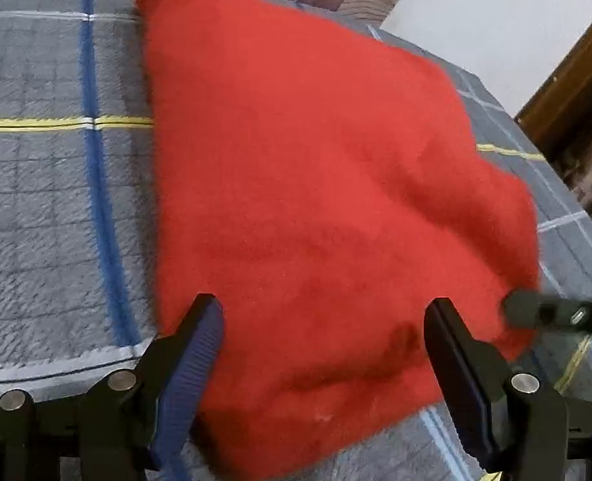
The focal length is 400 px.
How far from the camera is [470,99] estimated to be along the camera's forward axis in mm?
493

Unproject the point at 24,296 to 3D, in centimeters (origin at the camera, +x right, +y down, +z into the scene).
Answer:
(-9.0, 2.1, 10.9)

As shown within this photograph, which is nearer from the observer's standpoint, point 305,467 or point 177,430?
point 177,430

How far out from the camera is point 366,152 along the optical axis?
16.1cm

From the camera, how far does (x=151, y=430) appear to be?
0.218ft

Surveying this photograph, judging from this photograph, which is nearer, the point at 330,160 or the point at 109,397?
the point at 109,397

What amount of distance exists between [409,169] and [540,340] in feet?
0.524

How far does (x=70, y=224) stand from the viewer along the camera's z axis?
0.133 metres

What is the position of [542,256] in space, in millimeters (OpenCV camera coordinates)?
(215, 19, 303)

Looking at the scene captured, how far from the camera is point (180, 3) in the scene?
6.74 inches

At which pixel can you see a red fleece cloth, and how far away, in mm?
(321,206), 138 mm

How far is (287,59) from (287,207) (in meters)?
0.075

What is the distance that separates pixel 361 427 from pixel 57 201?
139mm

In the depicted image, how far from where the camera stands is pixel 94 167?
0.153 m

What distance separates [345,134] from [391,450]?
12.8cm

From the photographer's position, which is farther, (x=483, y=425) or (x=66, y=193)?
(x=66, y=193)

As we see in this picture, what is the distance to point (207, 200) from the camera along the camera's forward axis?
134mm

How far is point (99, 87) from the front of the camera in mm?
181
